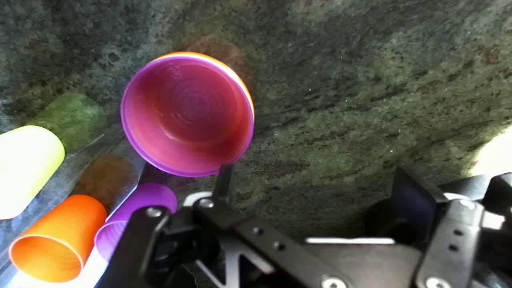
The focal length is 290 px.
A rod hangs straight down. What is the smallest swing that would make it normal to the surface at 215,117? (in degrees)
4
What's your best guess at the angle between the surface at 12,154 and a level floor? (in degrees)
80
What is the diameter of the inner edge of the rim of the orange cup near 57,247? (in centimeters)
6.8
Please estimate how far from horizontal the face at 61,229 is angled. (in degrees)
82
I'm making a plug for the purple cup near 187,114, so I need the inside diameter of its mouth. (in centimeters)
11.0
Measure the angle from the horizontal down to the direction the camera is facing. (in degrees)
62
